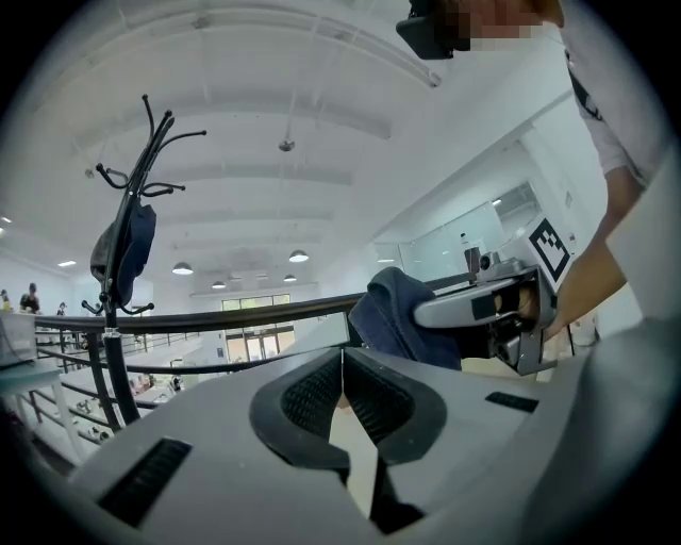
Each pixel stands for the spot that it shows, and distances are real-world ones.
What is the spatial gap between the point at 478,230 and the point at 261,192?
6677mm

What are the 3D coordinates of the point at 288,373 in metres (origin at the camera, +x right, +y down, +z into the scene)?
(-0.026, 0.050, 0.069)

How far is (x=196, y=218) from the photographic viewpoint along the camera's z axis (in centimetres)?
403.3

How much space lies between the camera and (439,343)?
0.420 feet

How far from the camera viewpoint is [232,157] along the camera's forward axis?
2778mm

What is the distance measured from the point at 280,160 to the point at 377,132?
2.41m

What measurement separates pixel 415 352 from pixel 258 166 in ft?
15.44

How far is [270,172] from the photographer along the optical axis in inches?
143.57

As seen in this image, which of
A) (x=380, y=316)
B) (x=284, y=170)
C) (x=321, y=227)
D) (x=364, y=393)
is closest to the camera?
(x=364, y=393)

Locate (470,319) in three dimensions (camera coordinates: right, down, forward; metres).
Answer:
(0.104, 0.039, 0.107)

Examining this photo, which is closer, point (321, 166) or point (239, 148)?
point (239, 148)

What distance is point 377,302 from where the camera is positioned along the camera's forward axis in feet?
0.47

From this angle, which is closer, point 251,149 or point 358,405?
point 358,405

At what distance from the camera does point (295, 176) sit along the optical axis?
4.01m

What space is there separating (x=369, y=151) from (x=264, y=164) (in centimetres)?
273.2

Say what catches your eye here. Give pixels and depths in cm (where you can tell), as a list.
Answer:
- dark railing [214,318]: 53.4 cm
- coat stand [123,216]

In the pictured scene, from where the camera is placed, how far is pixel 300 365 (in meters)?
0.08

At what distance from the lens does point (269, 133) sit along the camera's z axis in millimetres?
2572
